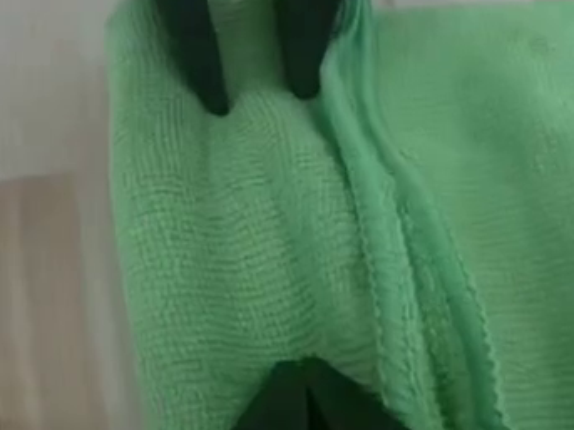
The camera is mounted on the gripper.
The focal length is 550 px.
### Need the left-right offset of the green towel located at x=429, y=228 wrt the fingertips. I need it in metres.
0.032 metres right, approximately.

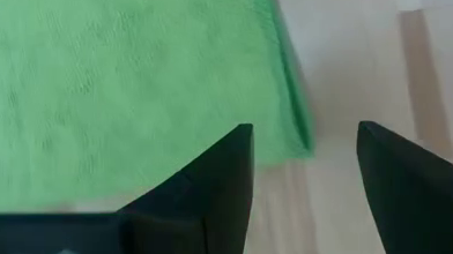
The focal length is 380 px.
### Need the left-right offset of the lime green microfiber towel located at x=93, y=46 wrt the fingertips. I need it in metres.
0.096 metres left, approximately.

